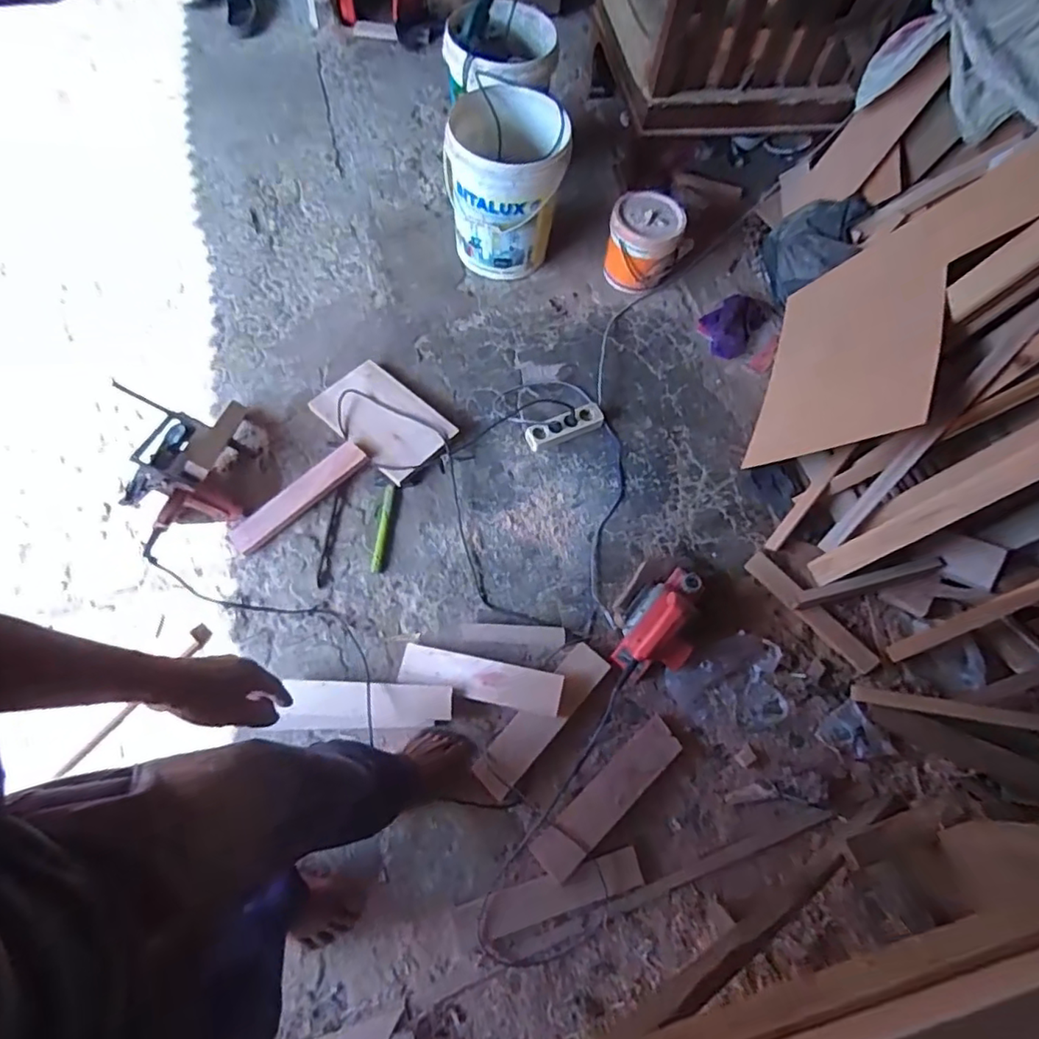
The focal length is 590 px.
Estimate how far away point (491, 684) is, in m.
1.210
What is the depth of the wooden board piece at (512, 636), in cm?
128.1
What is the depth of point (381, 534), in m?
1.368
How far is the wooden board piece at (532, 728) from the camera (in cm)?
120.9
